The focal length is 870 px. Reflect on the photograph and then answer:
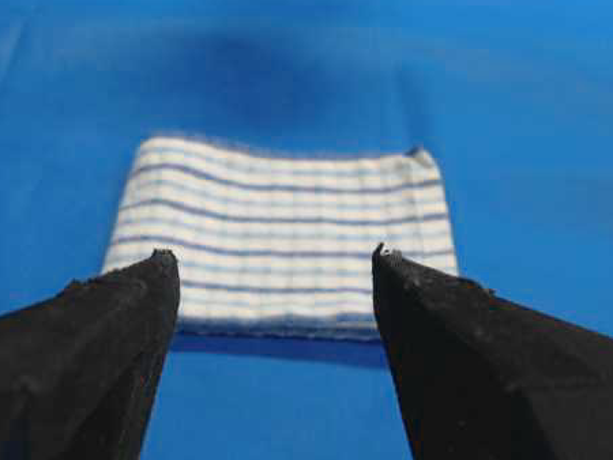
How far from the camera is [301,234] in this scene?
474mm

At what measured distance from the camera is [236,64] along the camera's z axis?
0.605 metres

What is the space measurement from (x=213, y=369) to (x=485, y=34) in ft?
1.191

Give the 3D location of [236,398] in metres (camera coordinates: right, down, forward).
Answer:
(-0.033, 0.078, 0.401)

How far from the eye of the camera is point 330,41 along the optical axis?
63.3cm

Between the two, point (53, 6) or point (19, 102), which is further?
point (53, 6)

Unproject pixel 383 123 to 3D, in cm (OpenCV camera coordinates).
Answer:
(4.9, -6.9, 56.3)

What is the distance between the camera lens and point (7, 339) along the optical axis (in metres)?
0.093

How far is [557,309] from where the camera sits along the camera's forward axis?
45.0 centimetres

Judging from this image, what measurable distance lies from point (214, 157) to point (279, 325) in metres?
0.127

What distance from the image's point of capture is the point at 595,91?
0.602m

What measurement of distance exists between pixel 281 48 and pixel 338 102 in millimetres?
77

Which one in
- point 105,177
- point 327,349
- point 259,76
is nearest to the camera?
point 327,349

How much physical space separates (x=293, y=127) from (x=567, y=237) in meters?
0.180

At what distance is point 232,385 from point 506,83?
31.4cm

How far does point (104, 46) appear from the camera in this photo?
613mm

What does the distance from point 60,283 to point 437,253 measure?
0.651 feet

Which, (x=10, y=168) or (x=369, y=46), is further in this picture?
(x=369, y=46)

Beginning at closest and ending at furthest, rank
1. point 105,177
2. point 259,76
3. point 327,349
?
point 327,349, point 105,177, point 259,76

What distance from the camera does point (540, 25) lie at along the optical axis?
66.3 centimetres

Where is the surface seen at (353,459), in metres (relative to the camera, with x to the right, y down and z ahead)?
(0.021, 0.101, 0.380)

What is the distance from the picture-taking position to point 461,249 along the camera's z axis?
0.478 metres
